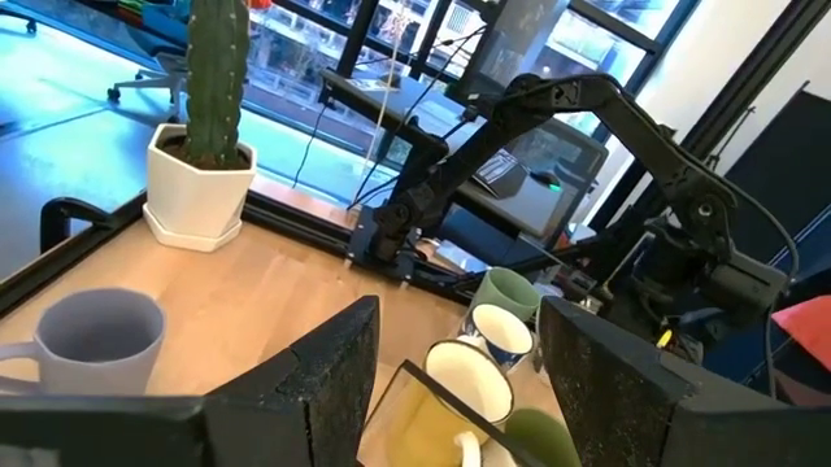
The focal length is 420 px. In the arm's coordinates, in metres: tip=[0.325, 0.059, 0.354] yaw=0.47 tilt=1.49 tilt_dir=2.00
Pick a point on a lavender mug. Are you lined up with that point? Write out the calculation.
Lavender mug: at (98, 340)
Where the gripper would land, going straight down: below the picture
Gap right in the picture ≈ -0.202 m
Gap up in the picture ≈ 0.212 m
Picture right, in the arm's axes = (cos(yaw), sin(yaw)) = (cos(0.47), sin(0.47)) = (0.892, 0.453)
Picture up, in the arm's axes = (-sin(yaw), cos(yaw)) = (-0.453, 0.892)
Move = gap right * picture right + gap up * picture up = -0.202 * (0.892, 0.453) + 0.212 * (-0.453, 0.892) = (-0.276, 0.098) m
Target = tip + move = (0.325, 0.059) + (-0.276, 0.098) = (0.049, 0.157) m
Length of the move = sqrt((-0.276)^2 + 0.098^2) = 0.293 m
Lined up (within 0.02 m)? 0.293 >= 0.02, so no
